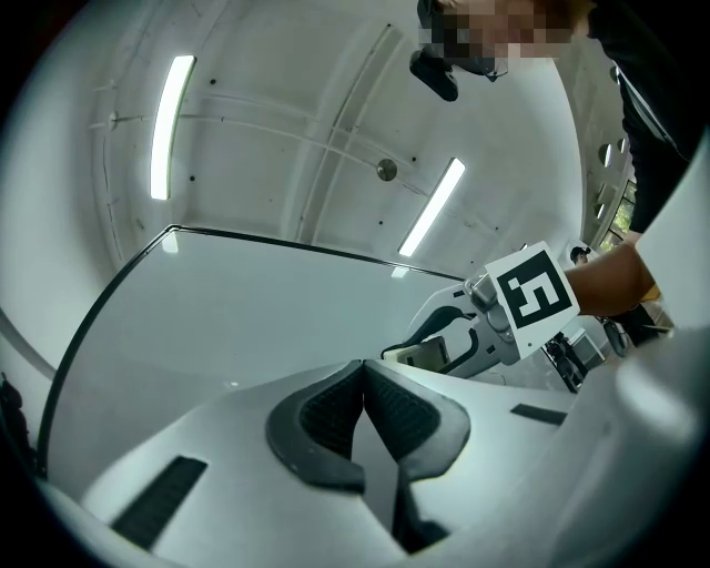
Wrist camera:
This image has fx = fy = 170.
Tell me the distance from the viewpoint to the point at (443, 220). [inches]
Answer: About 101.9in from the camera.
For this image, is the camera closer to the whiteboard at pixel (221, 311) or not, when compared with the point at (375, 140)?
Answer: yes
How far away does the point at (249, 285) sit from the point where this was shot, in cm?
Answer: Approximately 22.3cm.
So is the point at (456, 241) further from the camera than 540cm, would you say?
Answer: no
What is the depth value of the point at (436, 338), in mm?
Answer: It's 228mm away.
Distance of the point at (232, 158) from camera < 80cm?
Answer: no
